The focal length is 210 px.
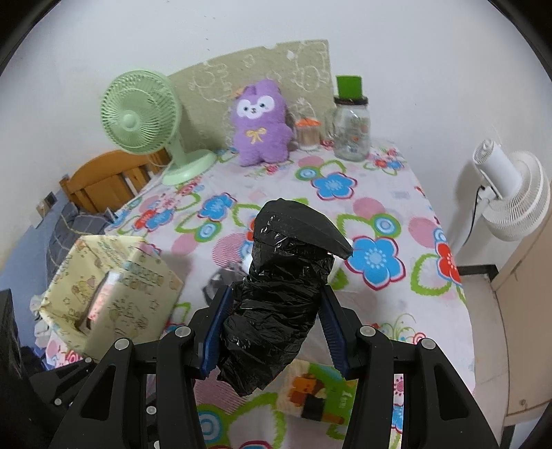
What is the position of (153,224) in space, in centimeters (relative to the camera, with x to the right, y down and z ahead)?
(-25.3, -2.5, 39.5)

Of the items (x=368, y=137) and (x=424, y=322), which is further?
(x=368, y=137)

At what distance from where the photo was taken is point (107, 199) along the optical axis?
828 millimetres

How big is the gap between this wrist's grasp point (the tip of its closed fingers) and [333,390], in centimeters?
10.4

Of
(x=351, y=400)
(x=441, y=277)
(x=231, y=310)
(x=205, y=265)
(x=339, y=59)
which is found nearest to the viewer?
(x=231, y=310)

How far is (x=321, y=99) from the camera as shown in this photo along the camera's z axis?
0.456 m

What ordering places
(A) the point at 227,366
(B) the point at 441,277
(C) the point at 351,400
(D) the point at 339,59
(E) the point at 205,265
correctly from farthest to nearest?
(D) the point at 339,59, (E) the point at 205,265, (B) the point at 441,277, (C) the point at 351,400, (A) the point at 227,366

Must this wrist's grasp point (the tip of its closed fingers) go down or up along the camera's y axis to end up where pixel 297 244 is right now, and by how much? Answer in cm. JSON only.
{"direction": "up", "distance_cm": 3.3}

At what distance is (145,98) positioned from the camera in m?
0.303

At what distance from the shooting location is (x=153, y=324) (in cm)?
20.7

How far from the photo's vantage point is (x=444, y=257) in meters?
0.224

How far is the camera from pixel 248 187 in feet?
1.366

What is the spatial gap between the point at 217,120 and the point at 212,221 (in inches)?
14.59

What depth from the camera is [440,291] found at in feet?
0.641

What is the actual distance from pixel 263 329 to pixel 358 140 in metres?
0.417

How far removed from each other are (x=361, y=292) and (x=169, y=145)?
548 millimetres

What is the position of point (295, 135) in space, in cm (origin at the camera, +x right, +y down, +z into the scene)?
(5.4, -25.6, 49.5)

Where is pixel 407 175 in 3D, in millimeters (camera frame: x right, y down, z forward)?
(271, -123, 360)

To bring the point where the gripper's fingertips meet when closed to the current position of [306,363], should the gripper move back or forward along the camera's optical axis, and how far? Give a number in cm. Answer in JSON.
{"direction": "forward", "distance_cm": 3.2}

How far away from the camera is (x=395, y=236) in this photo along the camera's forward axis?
26.8 cm

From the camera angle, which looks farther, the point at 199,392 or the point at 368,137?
the point at 368,137

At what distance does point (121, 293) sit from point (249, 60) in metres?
0.563

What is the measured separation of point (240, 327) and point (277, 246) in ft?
0.141

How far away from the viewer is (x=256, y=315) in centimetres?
9.6

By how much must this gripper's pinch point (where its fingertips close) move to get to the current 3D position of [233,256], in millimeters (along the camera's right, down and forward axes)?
(-59, -9, 168)

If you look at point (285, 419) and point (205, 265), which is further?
point (205, 265)

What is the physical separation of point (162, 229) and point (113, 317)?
0.251m
